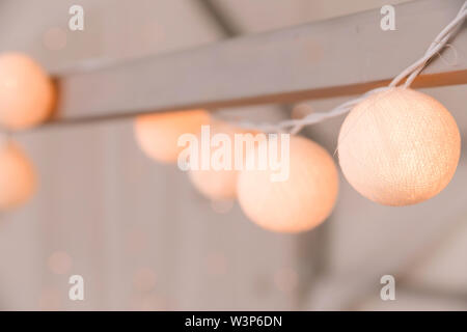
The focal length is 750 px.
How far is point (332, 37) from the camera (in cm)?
43.8
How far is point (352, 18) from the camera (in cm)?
43.1
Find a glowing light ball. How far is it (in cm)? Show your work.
Position in the image: (399, 147)
Endpoints: (338, 154), (460, 139)
Size in the image = sqrt((460 - 338)^2 + (154 - 139)^2) = 123 px
Actual size ≈ 6.2 cm
Depth = focal length * actual size / size in the image = 750 * 6.2 / 123 = 37.8 cm
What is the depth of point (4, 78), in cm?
53.6
